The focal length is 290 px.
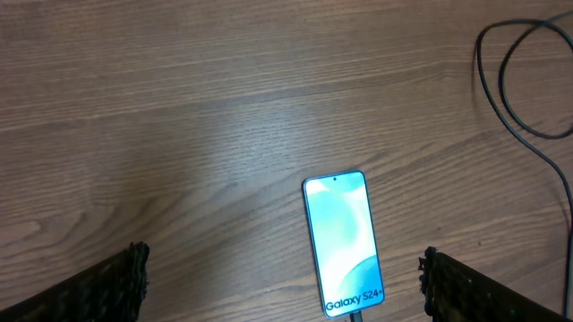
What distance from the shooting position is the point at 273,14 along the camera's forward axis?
32.7cm

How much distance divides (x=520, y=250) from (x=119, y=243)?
493mm

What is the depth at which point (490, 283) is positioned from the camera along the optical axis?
0.070 metres

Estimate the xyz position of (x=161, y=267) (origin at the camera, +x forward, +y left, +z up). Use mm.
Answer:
(288, 125, -106)

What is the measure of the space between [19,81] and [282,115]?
0.251m

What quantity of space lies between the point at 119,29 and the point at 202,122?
0.122 meters

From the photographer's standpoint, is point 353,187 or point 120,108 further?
point 353,187

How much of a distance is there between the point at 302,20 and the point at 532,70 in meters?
0.343

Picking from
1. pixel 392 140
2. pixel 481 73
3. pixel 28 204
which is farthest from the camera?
pixel 481 73

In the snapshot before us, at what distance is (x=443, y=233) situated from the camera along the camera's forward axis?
0.364 meters

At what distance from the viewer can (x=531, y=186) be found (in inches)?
15.76

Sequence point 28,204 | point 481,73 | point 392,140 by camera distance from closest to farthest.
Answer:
point 28,204
point 392,140
point 481,73

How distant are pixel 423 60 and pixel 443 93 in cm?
5.0

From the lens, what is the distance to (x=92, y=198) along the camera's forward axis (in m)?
0.277

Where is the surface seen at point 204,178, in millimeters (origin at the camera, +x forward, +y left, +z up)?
(302, 86, -18)

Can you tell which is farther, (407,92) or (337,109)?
(407,92)

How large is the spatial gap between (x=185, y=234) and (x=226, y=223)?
4.1 centimetres

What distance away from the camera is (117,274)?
0.257 ft

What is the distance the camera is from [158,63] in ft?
0.974

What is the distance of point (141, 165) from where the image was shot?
0.289 m

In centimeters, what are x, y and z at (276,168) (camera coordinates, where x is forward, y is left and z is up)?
(31.9, 1.2, -0.8)

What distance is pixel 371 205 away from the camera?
343 millimetres

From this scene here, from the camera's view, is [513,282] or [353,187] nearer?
[353,187]
